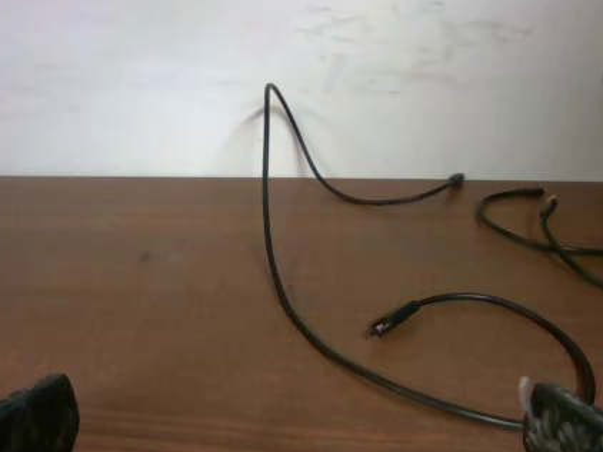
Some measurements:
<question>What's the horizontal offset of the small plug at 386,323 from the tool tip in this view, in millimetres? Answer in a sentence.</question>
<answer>The off-center distance of the small plug at 386,323 from the gripper centerline is 62 mm right.</answer>
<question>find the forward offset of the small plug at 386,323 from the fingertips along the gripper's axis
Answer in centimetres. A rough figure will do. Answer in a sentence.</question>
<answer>In the pointing direction, the distance still to close between the jaws and the small plug at 386,323 is 23 cm.</answer>
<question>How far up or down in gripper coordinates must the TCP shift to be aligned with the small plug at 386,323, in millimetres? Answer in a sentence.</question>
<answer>The TCP, moving up or down in the gripper's frame to center on the small plug at 386,323, needs to go 142 mm down.</answer>
